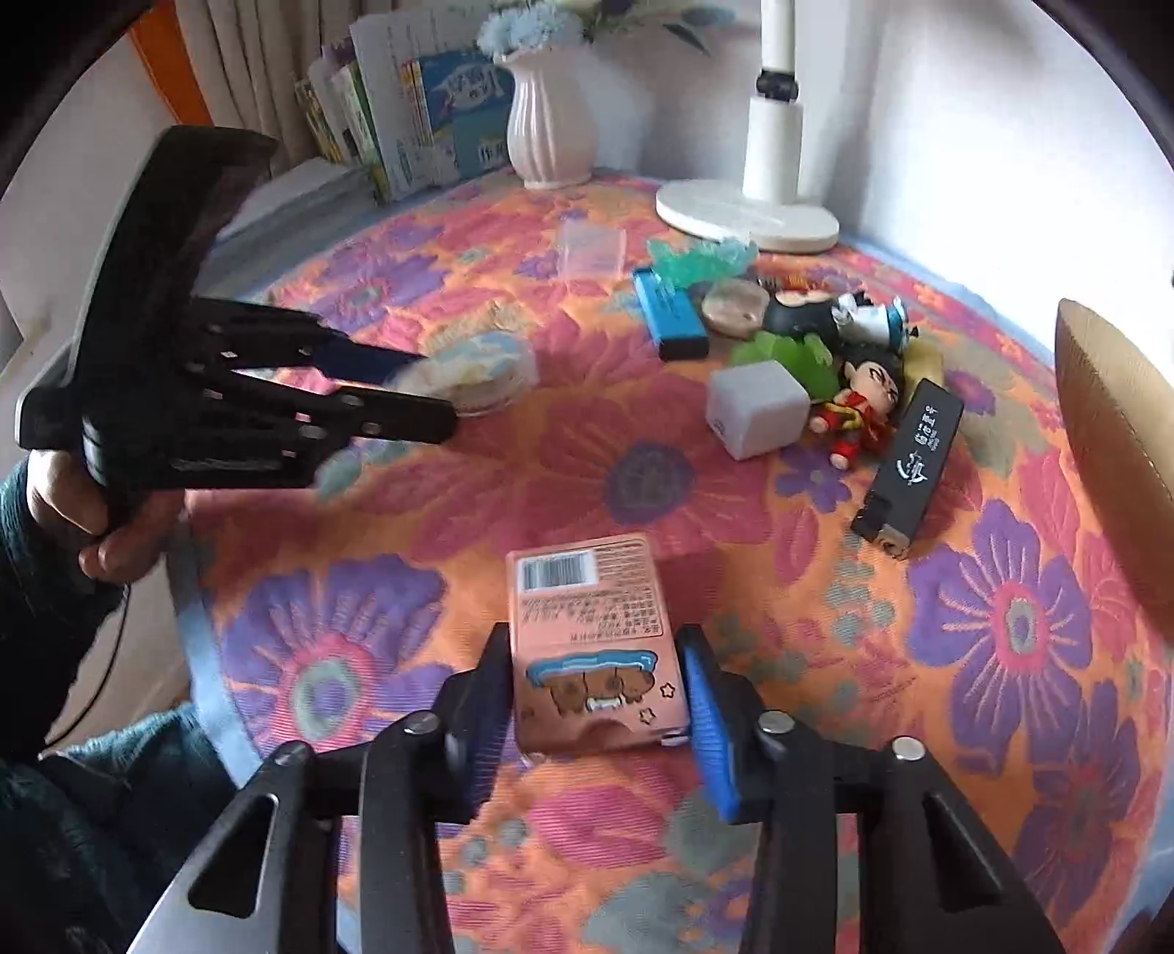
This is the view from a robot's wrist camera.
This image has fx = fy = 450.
Which horizontal direction must the floral cloth at (x=368, y=555) itself travel to be centred in the picture?
right
Based on the photo, is the pink carton at (x=596, y=674) narrow enough to grip with fingers that open to 5 cm? Reply YES or NO.
YES
As the image shows it, is the floral cloth at (x=368, y=555) left or right of the pink carton at (x=596, y=674)?
left
